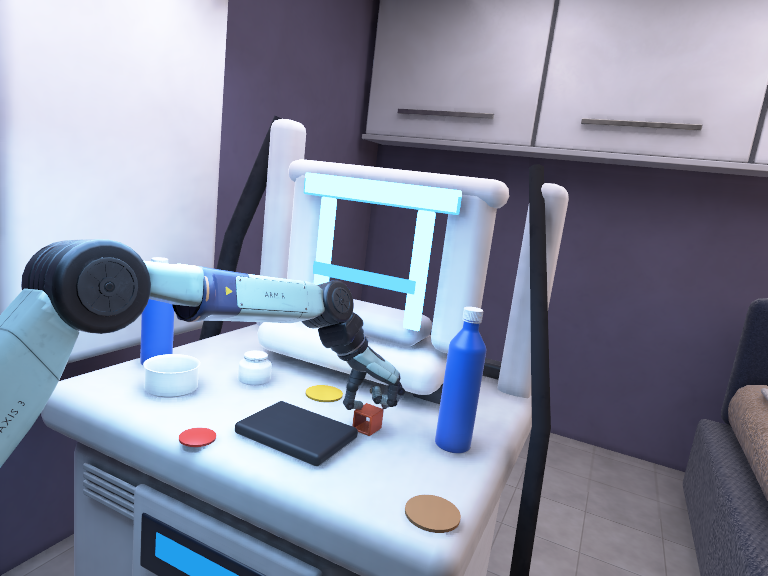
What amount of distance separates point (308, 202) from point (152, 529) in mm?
742

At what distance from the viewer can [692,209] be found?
2.762m

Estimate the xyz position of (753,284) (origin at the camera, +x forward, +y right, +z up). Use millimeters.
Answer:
(2688, 1942, 18)

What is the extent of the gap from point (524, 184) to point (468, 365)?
247.6 centimetres

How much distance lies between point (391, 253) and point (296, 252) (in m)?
2.331

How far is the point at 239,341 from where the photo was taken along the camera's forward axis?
1.367 meters

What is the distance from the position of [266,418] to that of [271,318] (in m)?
0.249

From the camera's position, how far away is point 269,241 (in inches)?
57.83

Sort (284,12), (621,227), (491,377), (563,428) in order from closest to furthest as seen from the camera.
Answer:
(491,377) → (284,12) → (621,227) → (563,428)

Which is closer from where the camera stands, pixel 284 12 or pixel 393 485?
pixel 393 485

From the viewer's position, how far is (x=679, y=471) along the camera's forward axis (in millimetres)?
2944

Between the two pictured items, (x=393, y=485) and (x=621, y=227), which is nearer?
(x=393, y=485)

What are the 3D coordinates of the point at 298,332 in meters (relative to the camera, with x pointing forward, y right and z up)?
(1.202, -0.201, -0.105)

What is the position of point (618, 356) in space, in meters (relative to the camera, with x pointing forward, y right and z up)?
(3.016, 1.383, -0.404)

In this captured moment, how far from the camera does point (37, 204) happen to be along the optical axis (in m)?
1.165

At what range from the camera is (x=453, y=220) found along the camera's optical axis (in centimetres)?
107.6

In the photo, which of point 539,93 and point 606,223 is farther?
point 606,223

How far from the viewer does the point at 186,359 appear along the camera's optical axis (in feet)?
3.515

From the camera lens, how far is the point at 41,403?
50.1cm

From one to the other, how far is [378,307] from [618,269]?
2195 mm

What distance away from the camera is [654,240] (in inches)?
112.55

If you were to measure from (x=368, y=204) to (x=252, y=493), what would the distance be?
2903 millimetres

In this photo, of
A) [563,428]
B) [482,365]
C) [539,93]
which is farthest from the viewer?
[563,428]
